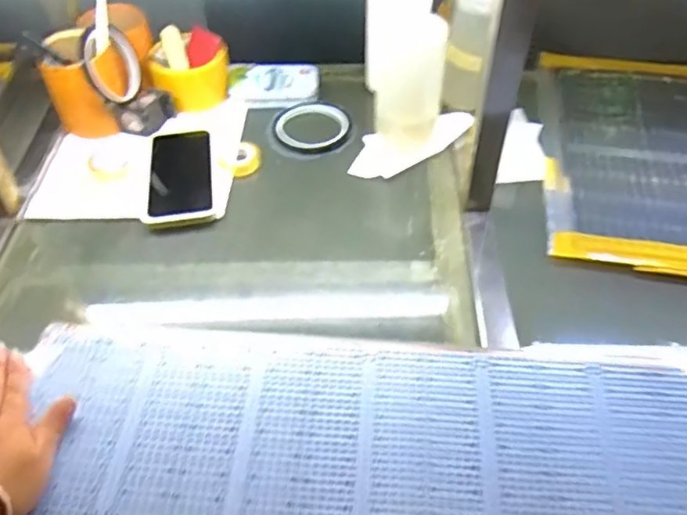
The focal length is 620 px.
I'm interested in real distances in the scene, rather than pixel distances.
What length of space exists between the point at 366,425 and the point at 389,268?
0.171 m

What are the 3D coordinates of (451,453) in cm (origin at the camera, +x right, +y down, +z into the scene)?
(8.3, 15.1, 48.0)

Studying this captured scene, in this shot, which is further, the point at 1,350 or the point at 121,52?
the point at 121,52

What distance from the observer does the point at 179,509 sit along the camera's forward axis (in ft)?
1.496

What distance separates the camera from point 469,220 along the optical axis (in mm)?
651

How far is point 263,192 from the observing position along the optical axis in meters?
0.676

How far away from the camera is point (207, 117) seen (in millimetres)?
763

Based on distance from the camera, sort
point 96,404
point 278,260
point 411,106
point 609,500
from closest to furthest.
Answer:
point 609,500 < point 96,404 < point 278,260 < point 411,106

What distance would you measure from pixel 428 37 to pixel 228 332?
362 mm

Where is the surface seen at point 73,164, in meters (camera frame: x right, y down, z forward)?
(-0.305, -0.105, 0.704)

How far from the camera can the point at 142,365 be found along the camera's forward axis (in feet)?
1.760

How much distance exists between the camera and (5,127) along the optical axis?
73.9 cm

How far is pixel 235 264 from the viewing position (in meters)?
0.618

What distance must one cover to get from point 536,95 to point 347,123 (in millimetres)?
250

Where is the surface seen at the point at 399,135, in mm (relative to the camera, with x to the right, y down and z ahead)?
(64, -140, 716)

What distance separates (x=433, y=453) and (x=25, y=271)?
431 millimetres

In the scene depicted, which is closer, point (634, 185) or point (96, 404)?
point (96, 404)

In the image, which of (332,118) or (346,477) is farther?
(332,118)

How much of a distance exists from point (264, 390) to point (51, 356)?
7.75 inches

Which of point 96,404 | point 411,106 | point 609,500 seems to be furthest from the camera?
point 411,106

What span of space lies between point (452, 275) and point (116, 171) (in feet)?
1.264

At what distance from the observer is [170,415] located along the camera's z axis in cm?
50.4

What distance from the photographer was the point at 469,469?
473 mm
